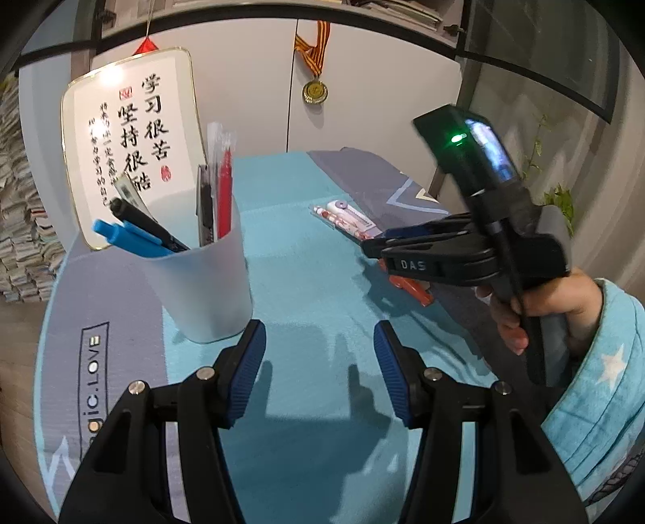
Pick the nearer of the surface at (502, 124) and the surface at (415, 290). The surface at (415, 290)
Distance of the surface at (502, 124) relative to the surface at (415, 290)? 0.724 meters
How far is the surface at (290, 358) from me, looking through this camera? 0.172 meters
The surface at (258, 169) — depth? 0.378 meters
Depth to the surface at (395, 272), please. 0.152 meters
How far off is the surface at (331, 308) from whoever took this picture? 0.208 meters
